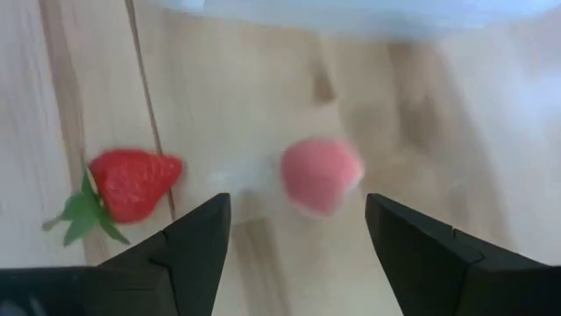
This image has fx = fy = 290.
- which farther the strawberry at <131, 183> or pixel <214, 191>: pixel <214, 191>
- pixel <500, 35> → the strawberry at <131, 183> length (centimeters): 18
- deeper object, pixel <138, 131> vs pixel <454, 231>: pixel <138, 131>
- front-most of pixel <280, 18>, pixel <472, 238>: pixel <472, 238>
